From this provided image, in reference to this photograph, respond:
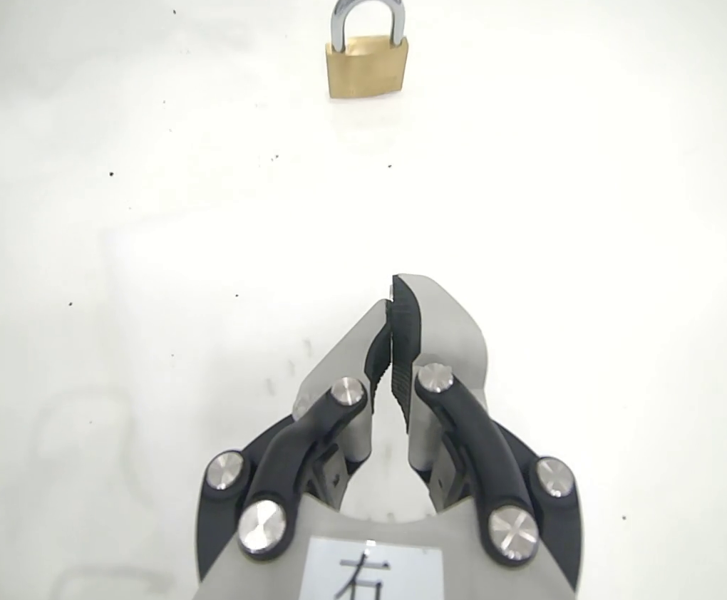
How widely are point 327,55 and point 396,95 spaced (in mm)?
50

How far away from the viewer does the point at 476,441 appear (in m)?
0.068

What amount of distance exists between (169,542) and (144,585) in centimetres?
2.5

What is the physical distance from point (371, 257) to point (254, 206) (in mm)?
73

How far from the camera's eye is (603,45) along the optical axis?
8.72 inches

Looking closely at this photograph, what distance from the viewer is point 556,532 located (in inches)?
2.39

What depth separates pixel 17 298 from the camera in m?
0.181

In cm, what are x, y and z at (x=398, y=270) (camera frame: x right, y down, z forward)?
(2.1, -1.6, 18.7)

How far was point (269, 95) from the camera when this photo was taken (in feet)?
0.672

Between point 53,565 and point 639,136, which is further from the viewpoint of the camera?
point 639,136

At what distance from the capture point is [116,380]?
17.5 centimetres

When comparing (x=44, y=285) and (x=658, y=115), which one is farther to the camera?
(x=658, y=115)

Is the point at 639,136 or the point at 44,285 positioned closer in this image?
the point at 44,285

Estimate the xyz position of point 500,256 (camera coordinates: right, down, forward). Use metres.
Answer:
(0.080, -0.025, 0.191)

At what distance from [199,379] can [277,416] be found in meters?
0.045

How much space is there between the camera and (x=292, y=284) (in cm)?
18.4

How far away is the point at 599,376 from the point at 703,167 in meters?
0.167

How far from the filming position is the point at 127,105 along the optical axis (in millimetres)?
202

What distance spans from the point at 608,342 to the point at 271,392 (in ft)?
0.614

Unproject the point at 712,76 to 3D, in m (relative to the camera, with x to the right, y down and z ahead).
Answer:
(0.263, -0.169, 0.222)

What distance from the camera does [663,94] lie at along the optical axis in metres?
0.216
